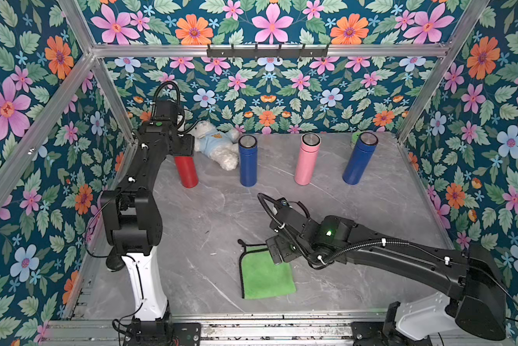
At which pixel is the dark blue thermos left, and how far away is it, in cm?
(248, 151), 91.8 cm
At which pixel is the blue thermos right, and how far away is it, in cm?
(360, 157), 96.7 cm
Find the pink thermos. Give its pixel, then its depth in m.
(306, 158), 0.965 m
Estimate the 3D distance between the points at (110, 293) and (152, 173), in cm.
47.6
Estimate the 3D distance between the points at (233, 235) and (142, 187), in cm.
46.6
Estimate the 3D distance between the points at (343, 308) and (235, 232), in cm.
38.9
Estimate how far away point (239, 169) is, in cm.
101.9
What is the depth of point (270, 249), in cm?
70.4
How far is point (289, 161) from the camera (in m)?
1.14
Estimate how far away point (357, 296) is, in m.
0.82
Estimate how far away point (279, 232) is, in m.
0.59
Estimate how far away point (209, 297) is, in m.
0.82
